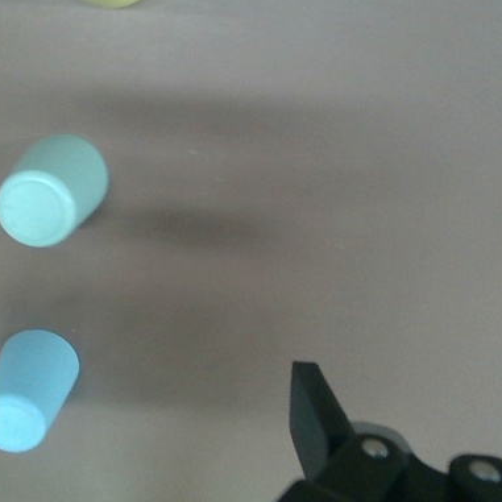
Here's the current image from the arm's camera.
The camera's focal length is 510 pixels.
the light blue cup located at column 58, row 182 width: 6 cm
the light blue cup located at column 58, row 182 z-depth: 34 cm
